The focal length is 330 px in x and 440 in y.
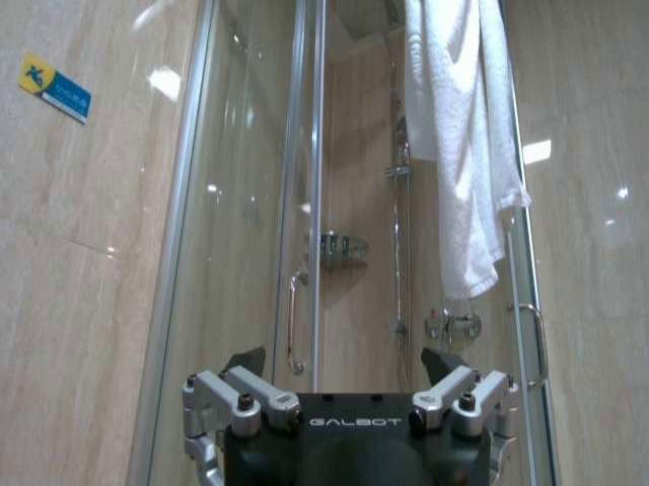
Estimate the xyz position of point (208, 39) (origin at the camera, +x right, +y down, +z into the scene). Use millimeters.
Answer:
(-386, -491, 1050)

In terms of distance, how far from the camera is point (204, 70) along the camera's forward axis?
1024 millimetres

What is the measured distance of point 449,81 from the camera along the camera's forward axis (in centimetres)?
65.6

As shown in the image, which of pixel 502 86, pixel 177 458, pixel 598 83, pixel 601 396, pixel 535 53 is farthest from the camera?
pixel 535 53

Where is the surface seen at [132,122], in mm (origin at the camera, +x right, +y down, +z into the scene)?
(-514, -242, 860)

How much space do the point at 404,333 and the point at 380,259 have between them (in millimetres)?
281

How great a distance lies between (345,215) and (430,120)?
95.7 cm

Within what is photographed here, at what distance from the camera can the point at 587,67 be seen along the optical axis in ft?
4.133

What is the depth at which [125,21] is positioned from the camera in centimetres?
86.7

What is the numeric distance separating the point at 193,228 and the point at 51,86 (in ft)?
1.212

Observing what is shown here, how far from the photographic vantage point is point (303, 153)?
0.764 meters

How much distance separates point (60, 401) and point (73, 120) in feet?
1.497

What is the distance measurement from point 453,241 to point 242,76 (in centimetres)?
86.4

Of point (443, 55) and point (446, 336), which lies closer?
point (443, 55)

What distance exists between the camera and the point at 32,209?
2.192 ft

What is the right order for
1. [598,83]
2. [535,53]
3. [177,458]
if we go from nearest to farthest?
[177,458] → [598,83] → [535,53]

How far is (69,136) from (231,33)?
592 mm

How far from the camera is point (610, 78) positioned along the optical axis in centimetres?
121.4

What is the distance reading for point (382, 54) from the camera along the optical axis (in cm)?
178.2

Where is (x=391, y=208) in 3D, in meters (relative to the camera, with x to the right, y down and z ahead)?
(0.290, -0.135, 1.565)

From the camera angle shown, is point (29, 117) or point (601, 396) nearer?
point (29, 117)

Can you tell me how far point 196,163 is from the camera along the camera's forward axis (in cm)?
96.2

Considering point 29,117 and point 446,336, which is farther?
point 446,336
